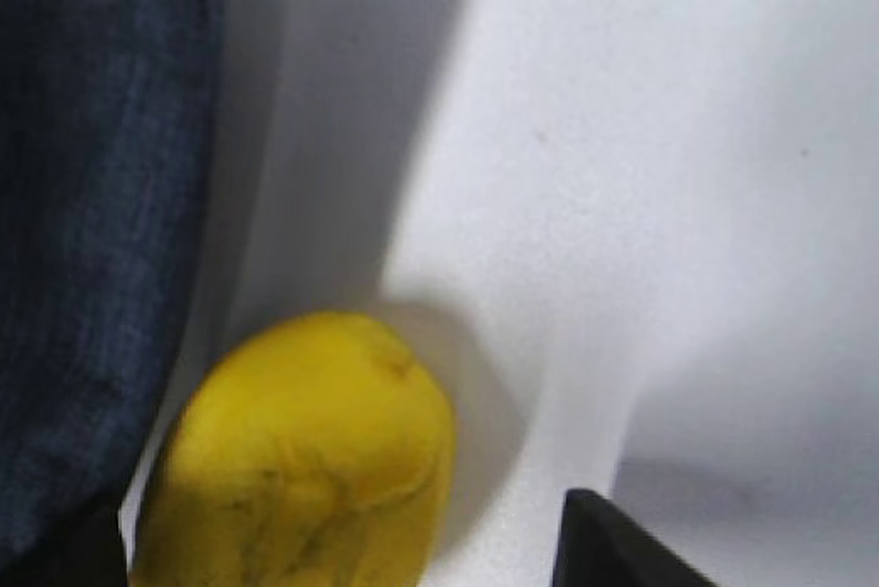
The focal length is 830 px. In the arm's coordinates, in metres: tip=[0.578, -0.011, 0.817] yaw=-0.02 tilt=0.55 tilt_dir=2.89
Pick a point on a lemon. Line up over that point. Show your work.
Lemon: pixel (294, 503)
Going straight down, the gripper lands at: (333, 549)
Gap right in the picture ≈ -0.005 m
Gap up in the picture ≈ 0.007 m
Picture right, in the arm's axes = (cos(yaw), sin(yaw)) = (cos(-0.02), sin(-0.02)) = (1.000, -0.020)
Picture up, in the arm's axes = (-sin(yaw), cos(yaw)) = (0.020, 1.000)
Move = gap right × picture right + gap up × picture up = -0.005 × (1.000, -0.020) + 0.007 × (0.020, 1.000) = (-0.005, 0.007) m
New position = tip + move = (0.578, -0.011) + (-0.005, 0.007) = (0.573, -0.004) m
Distance to move = √((-0.005)² + 0.007²) = 0.009 m
Lined up before moving (within 0.02 m)? 0.009 < 0.02, so yes
